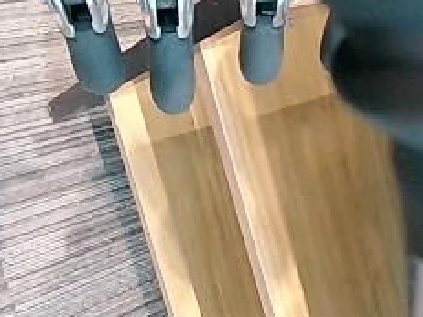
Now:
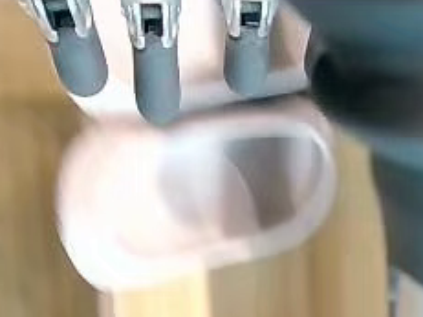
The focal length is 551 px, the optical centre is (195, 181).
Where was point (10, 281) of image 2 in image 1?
[322, 280]
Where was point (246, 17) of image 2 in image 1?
on the gripper
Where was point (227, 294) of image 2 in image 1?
out of view
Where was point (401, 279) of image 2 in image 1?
on the gripper
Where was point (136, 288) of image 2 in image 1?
out of view
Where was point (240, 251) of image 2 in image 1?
out of view
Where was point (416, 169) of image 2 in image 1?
on the gripper
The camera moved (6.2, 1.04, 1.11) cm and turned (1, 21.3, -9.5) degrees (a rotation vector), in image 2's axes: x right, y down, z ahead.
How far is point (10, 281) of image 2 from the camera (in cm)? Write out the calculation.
Same point in image 1: (322, 280)
Lens distortion: small
Corrected for the turn = (322, 280) rotated by (-1, -21.3, 9.5) degrees = (97, 291)
Parallax in x = 97 - 10 = 87 px
Pixels from centre = 97 - 195 = -98 px
Depth = (focal length * move right - pixels from centre * move ahead) / parallax = (551 * 6.2 - (-98) * 1.11) / 87 = (3416.2 - (-108.78)) / 87 = 3524.98 / 87 = 40.5 cm
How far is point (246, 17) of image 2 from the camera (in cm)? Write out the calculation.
Same point in image 1: it moves with the camera, so can't triangulate
Estimated depth ≈ 13.8 cm
